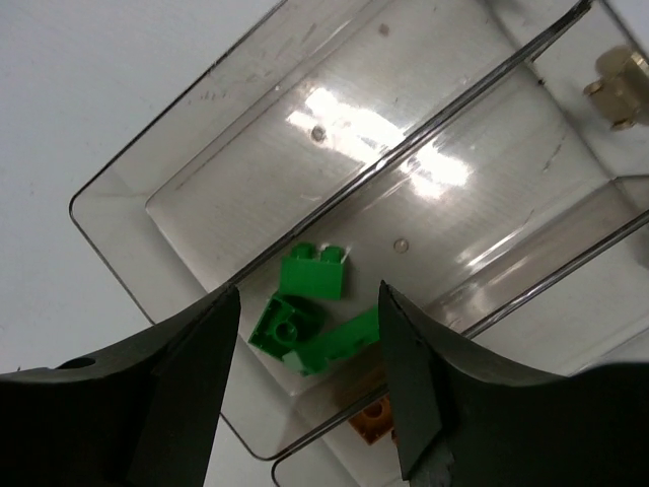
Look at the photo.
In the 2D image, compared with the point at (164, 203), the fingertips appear lower.
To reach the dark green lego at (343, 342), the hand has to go right.
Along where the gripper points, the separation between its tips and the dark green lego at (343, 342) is 0.5 in.
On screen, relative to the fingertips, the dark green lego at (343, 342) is lower.
